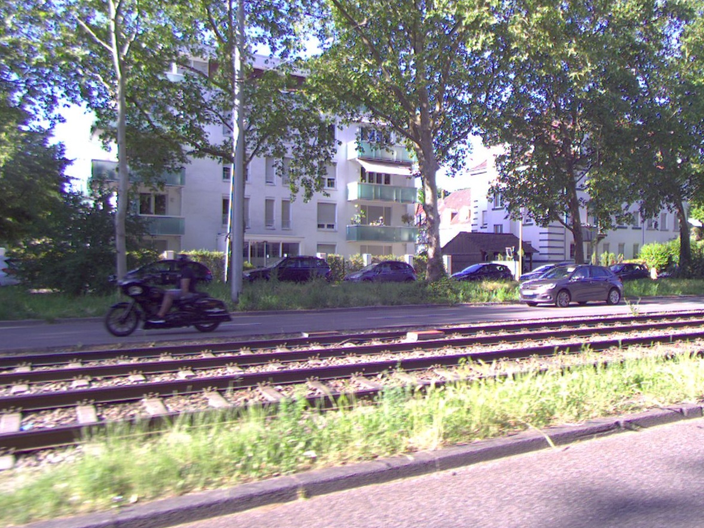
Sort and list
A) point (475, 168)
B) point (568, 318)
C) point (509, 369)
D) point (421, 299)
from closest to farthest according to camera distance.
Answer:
1. point (509, 369)
2. point (568, 318)
3. point (421, 299)
4. point (475, 168)

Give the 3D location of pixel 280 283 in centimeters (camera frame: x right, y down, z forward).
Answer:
(-272, 73, 2308)

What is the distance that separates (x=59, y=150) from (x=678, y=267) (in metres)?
38.5

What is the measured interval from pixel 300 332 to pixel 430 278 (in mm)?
11605

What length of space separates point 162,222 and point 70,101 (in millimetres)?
11109

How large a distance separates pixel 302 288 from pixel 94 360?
13241 mm

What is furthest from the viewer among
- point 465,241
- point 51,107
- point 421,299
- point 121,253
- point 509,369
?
point 465,241

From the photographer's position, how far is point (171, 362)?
945 centimetres

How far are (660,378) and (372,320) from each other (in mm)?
9114

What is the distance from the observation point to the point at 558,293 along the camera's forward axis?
2034cm

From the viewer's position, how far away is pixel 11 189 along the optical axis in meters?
32.3

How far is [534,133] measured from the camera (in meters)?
30.3

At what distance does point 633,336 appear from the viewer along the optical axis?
34.6 ft

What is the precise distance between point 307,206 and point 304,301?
23.3m

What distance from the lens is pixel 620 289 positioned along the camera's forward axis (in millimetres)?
21641

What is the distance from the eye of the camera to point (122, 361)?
9401 mm

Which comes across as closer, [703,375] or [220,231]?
[703,375]

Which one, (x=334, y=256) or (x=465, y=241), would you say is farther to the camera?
(x=465, y=241)

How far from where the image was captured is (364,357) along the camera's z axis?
9653 millimetres

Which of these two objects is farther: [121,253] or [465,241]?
[465,241]

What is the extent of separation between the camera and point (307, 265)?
71.0 ft

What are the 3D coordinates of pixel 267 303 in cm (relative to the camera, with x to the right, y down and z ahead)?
(-179, 81, 1286)

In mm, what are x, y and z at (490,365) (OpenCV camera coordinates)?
(2140, 1492, 8925)
